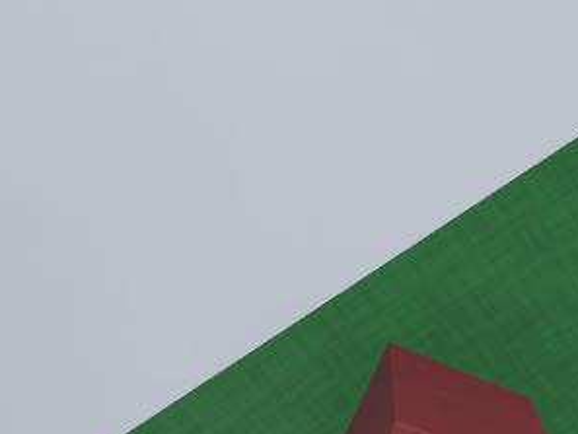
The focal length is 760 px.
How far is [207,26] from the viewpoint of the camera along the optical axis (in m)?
0.26

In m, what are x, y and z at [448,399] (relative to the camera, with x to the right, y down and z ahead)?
(0.055, 0.063, 0.254)

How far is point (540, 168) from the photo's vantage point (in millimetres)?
262

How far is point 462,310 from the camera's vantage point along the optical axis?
278 mm

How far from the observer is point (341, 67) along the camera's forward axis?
0.856ft

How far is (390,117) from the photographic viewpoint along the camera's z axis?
263mm

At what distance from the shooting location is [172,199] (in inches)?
10.95

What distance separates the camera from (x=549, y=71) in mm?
254

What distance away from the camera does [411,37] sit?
256mm

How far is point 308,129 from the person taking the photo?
267 millimetres
